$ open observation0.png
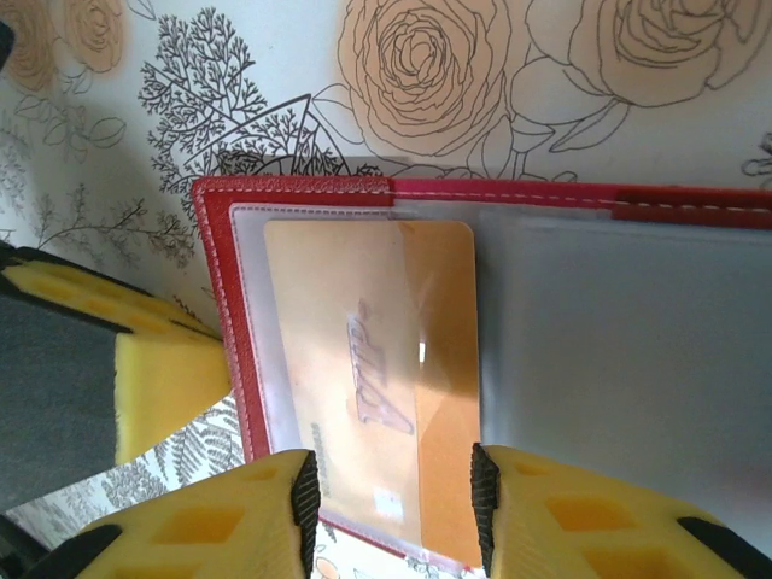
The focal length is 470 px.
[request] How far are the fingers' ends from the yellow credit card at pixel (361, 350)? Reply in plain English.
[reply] The Euclidean distance from the gripper fingertips to the yellow credit card at pixel (361, 350) is 2.9 centimeters.
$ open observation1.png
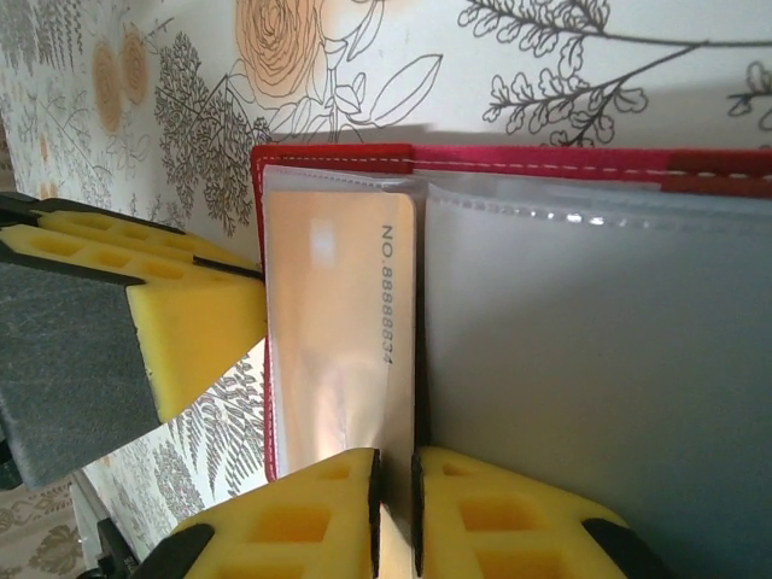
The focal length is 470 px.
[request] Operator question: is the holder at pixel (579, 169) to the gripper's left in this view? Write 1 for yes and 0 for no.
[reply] 0
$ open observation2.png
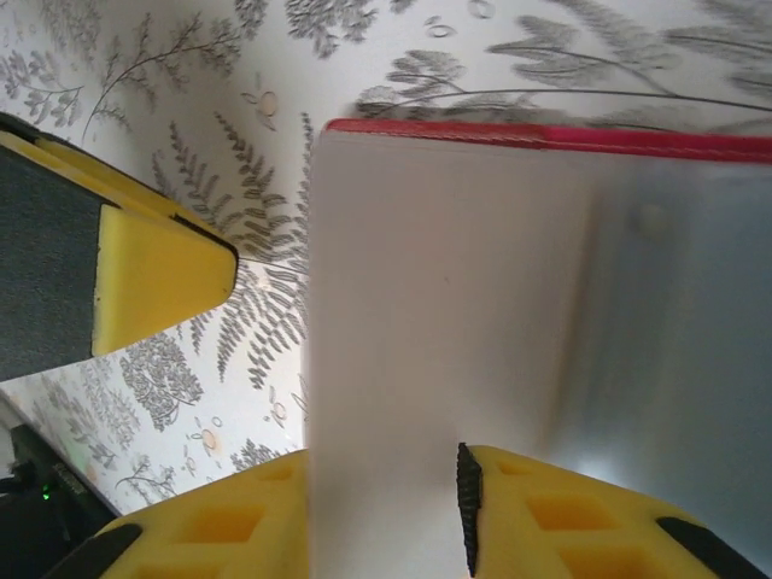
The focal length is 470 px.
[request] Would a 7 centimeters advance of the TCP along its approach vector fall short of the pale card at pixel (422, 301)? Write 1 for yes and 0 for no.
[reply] 0
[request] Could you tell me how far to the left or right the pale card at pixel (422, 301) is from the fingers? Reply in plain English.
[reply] To be in line with the pale card at pixel (422, 301), the fingertips should slide 0.7 centimeters to the right.
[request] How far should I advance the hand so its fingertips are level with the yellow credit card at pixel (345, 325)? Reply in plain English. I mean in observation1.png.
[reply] Only counting the approach direction, the yellow credit card at pixel (345, 325) is forward of the fingertip plane by 1.5 centimeters.
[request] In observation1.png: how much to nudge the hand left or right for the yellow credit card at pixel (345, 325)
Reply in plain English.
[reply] The sideways correction needed to align the end effector with the yellow credit card at pixel (345, 325) is 1.0 centimeters to the left.
